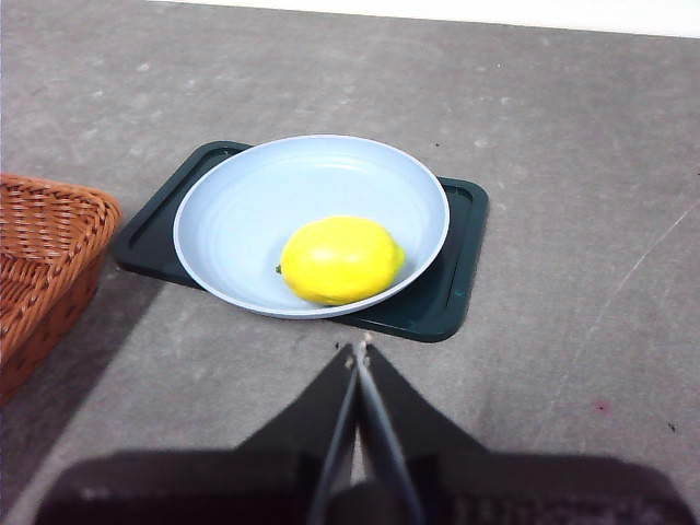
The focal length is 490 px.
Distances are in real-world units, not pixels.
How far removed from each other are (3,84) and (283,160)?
403 millimetres

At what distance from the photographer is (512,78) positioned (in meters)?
0.54

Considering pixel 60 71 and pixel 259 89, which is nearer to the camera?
pixel 259 89

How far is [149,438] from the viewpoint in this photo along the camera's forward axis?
0.912 feet

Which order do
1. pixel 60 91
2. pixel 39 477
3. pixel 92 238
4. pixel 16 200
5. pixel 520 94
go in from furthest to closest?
pixel 60 91 > pixel 520 94 > pixel 16 200 > pixel 92 238 > pixel 39 477

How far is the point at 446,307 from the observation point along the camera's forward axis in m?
0.33

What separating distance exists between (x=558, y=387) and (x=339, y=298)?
5.47 inches

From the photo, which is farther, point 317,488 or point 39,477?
point 39,477

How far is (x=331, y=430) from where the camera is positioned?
85 mm

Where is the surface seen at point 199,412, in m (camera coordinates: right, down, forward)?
(-0.092, 0.088, 0.287)

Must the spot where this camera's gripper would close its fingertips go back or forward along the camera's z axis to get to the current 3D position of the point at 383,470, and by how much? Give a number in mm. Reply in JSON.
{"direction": "back", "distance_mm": 30}

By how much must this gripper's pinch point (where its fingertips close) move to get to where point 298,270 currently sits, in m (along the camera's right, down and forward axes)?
(-0.037, -0.024, 0.173)

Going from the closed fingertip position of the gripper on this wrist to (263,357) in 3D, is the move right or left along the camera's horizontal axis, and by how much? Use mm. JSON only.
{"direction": "left", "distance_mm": 61}

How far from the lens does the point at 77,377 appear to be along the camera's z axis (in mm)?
306

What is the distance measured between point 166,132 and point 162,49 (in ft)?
0.64

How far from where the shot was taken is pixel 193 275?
1.032 feet

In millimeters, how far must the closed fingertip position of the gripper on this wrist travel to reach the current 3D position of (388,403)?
28

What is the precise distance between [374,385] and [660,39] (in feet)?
2.21

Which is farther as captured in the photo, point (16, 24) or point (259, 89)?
point (16, 24)

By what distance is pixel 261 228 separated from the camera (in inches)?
15.00

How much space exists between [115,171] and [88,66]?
234mm

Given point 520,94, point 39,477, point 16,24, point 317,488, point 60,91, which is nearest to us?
point 317,488

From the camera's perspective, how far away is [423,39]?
2.015 ft

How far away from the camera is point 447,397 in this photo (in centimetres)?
28.9

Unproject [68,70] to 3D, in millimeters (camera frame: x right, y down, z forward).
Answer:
(-346, -228, 590)

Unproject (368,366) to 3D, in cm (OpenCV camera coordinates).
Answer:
(0.2, 2.4, 11.2)

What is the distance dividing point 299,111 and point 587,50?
1.145 feet
